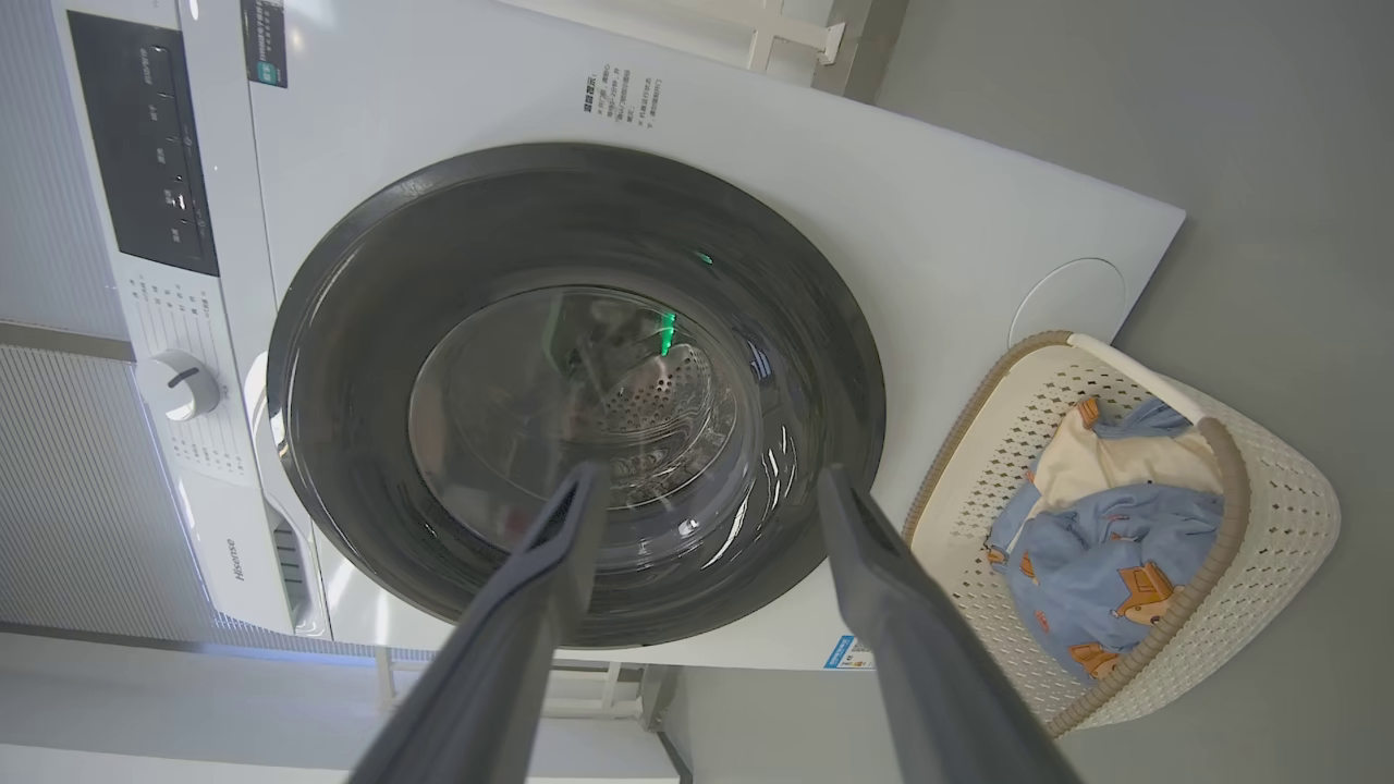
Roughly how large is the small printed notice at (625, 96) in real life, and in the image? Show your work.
Real size ~ 4.7 cm
Edge pixels: (585, 86), (660, 105)
Apparent size = sqrt((660 - 585)**2 + (105 - 86)**2) = 77 px
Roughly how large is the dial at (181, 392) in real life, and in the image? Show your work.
Real size ~ 5.1 cm
Edge pixels: (163, 352), (192, 417)
Apparent size = sqrt((192 - 163)**2 + (417 - 352)**2) = 71 px
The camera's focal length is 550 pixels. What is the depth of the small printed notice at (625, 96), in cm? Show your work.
Distance from the camera = focal length * real size / apparent size = 550 * 4.7 / 77 = 33.6 cm
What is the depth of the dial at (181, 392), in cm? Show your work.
Distance from the camera = focal length * real size / apparent size = 550 * 5.1 / 71 = 39.5 cm
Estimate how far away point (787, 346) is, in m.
0.401
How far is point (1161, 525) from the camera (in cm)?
35.1
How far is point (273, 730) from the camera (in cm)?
122.6
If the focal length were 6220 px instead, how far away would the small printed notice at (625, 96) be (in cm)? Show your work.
Distance from the camera = focal length * real size / apparent size = 6220 * 4.7 / 77 = 379.7 cm
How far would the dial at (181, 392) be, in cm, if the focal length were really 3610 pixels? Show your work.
Distance from the camera = focal length * real size / apparent size = 3610 * 5.1 / 71 = 259.3 cm
